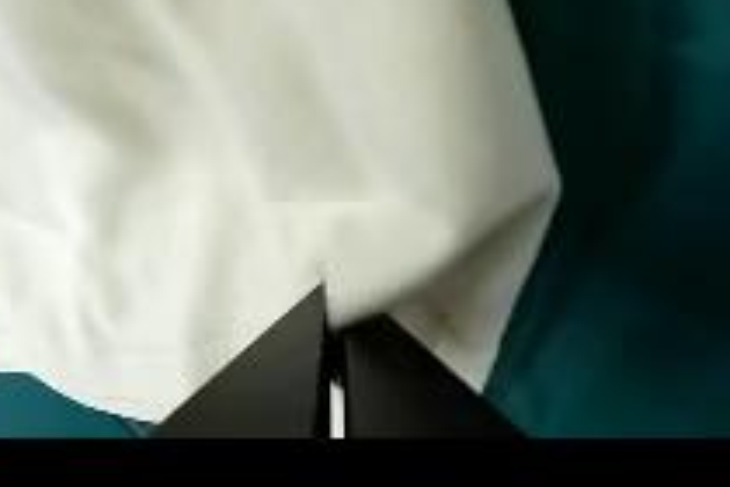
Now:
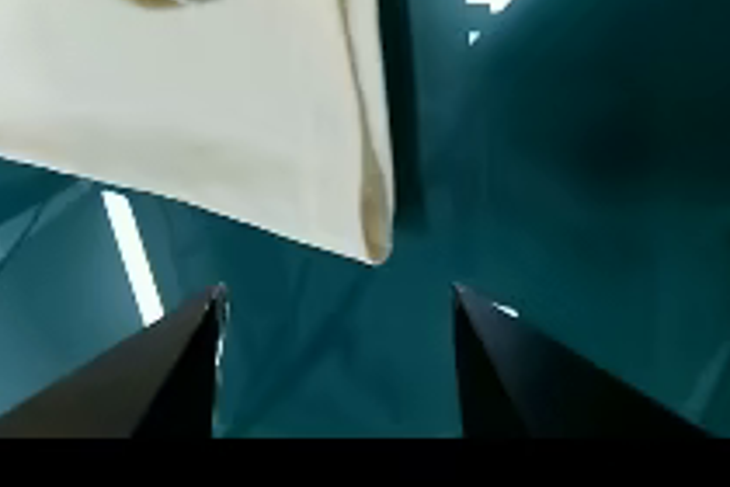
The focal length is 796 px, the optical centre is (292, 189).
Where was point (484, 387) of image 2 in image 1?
on the gripper
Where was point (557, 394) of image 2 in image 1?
on the gripper
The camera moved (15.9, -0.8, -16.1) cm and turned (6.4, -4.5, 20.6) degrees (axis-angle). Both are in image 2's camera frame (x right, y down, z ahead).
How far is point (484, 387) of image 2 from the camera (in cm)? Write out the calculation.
Match in image 1: it moves with the camera, so can't triangulate
Estimated depth ≈ 15.1 cm
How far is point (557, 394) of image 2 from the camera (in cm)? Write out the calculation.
Match in image 1: it moves with the camera, so can't triangulate
Estimated depth ≈ 11.9 cm
